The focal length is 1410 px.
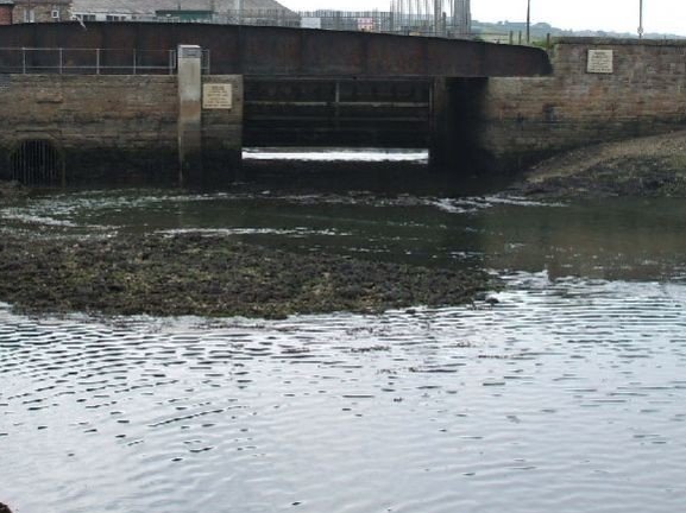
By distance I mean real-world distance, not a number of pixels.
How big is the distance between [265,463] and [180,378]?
266 cm

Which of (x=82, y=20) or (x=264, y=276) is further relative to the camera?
(x=82, y=20)

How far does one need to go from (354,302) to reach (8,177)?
49.4ft

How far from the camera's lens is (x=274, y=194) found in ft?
91.6

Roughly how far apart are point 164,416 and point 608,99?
24025 millimetres

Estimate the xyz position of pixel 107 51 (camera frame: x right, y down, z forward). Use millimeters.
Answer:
(-5330, -4642, 31977)

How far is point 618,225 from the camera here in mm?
24489

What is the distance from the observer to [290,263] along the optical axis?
1847 centimetres

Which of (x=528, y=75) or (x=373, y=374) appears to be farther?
(x=528, y=75)

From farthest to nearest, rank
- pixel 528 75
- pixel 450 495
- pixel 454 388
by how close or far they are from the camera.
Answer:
1. pixel 528 75
2. pixel 454 388
3. pixel 450 495

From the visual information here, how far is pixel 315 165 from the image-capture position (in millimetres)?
33230

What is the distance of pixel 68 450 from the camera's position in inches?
383

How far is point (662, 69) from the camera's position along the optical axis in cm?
3327

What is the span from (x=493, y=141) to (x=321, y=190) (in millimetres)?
5391

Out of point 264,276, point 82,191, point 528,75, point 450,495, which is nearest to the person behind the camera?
point 450,495

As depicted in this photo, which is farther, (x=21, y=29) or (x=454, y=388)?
(x=21, y=29)

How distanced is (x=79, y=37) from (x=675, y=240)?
1518 cm

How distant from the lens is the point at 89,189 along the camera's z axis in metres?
28.6

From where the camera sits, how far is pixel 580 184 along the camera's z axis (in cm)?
2961

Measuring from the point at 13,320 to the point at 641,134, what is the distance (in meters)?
21.4

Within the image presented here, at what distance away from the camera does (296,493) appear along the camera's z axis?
8968 mm

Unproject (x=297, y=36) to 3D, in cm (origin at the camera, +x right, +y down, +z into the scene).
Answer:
(-103, -499, 3223)

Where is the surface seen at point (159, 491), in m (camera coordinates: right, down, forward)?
(-1.16, 1.49, 8.87)
